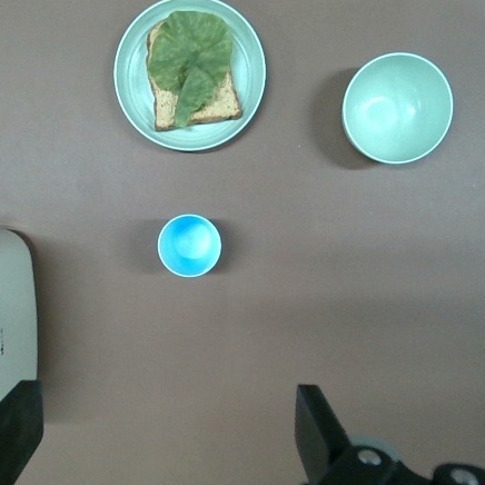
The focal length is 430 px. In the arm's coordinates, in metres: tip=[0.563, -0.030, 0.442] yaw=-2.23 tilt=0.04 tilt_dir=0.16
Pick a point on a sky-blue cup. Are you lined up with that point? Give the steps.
Sky-blue cup: at (189, 240)
Going straight down, the gripper lands at: (199, 276)
Offset right in the picture: about -0.014 m
Offset up in the picture: about 0.042 m
Picture right, in the arm's axes = (cos(yaw), sin(yaw)) = (cos(-2.23), sin(-2.23)) = (-0.612, -0.790)
Picture up, in the arm's axes = (-sin(yaw), cos(yaw)) = (0.790, -0.612)
Move = offset right * picture right + offset up * picture up = -0.014 * (-0.612, -0.790) + 0.042 * (0.790, -0.612) = (0.042, -0.015) m
New position = tip + move = (0.563, -0.030) + (0.042, -0.015) = (0.605, -0.045) m
Distance to move = sqrt(0.042^2 + (-0.015)^2) = 0.045 m
Lined up (within 0.02 m)? 0.045 >= 0.02, so no
